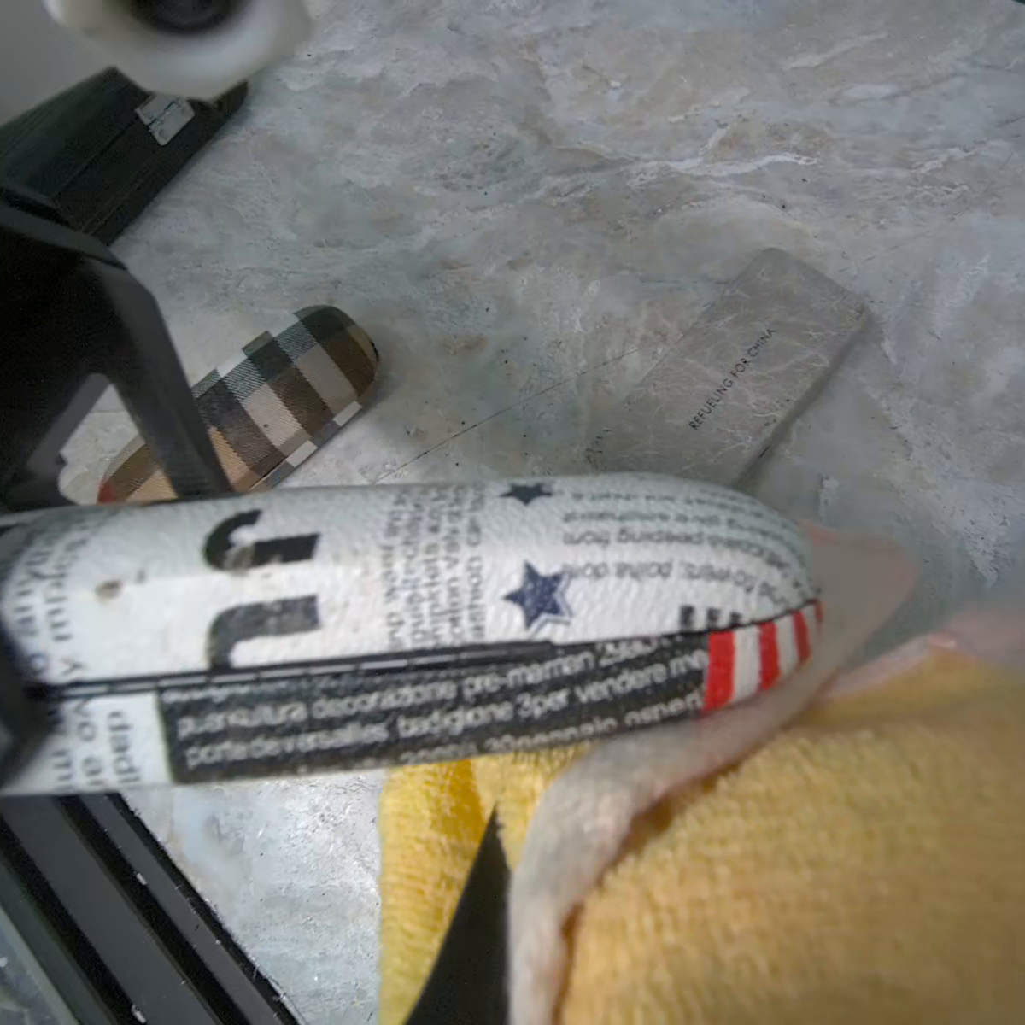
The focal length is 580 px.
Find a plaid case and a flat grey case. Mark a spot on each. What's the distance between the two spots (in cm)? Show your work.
Plaid case: pixel (270, 390), depth ≈ 30.1 cm
Flat grey case: pixel (740, 371), depth ≈ 29.2 cm
Gap across the image ≈ 24.4 cm
Depth gap = 30.1 - 29.2 = 0.9 cm
Distance = √(gap across the image² + depth gap²) = √(24.4² + 0.9²) = 24.4 cm
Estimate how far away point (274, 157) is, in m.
0.417
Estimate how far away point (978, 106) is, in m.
0.392
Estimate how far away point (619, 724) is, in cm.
8.0
